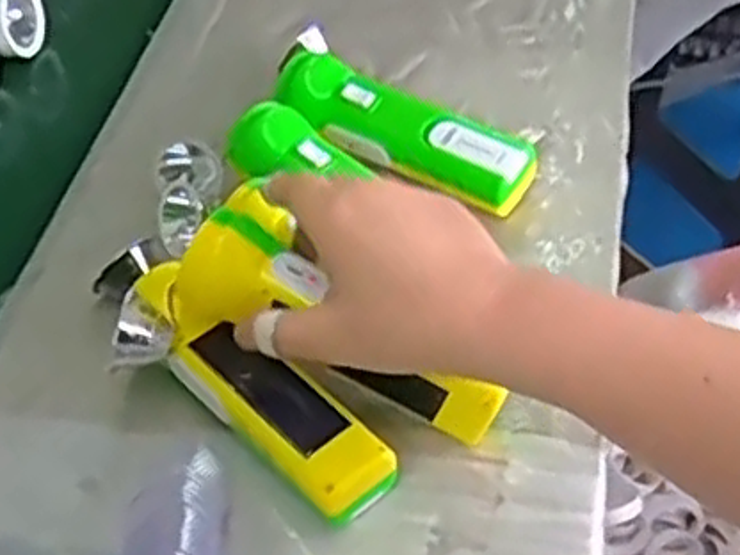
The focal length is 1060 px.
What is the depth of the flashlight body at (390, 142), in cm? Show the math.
Edge pixels: (278, 74), (530, 186)
Physical size ≈ 16.3 cm
Apparent size = √((530 − 278)² + (186 − 74)²) = 276 px
Distance from the camera = focal length × physical size ÷ apparent size = 1060 × 16.3 ÷ 276 = 62.6 cm
